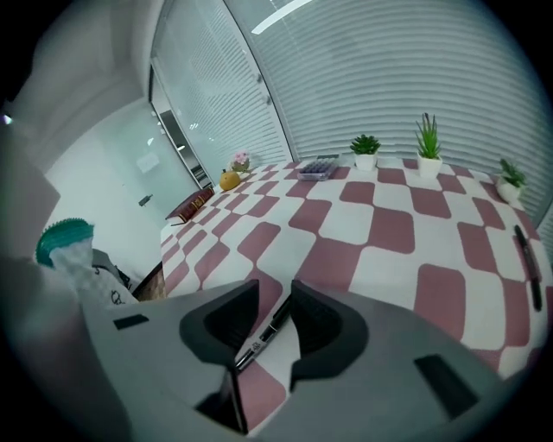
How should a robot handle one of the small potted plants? Grip it gently by the white pot and keep it upright so the leaves aren't crushed.
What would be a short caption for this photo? Gripper over a checked tablecloth
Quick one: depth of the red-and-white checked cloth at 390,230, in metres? The camera is separated from the red-and-white checked cloth at 390,230 by 0.15 metres.
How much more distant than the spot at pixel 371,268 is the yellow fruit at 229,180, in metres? The yellow fruit at 229,180 is more remote from the camera than the spot at pixel 371,268 by 0.40 metres.
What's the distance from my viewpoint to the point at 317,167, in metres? The estimated depth of the point at 317,167 from the camera is 0.32 metres.
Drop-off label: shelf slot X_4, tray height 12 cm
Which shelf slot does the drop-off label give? X_4
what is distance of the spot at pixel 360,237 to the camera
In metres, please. In camera coordinates, the spot at pixel 360,237 has a depth of 0.16 metres.
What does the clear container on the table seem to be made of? Transparent plastic
